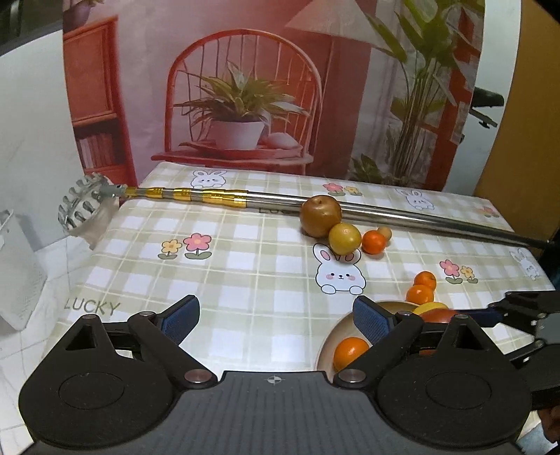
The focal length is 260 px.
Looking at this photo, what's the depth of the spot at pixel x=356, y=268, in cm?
approx. 35.5 cm
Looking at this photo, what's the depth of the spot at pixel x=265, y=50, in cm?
approx. 51.1 cm
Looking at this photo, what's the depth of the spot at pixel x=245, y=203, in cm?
approx. 43.3 cm
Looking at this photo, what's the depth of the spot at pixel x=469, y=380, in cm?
approx. 4.7 cm
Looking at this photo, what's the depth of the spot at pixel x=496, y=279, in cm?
approx. 34.7 cm
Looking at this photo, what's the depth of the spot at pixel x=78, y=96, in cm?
approx. 50.1 cm
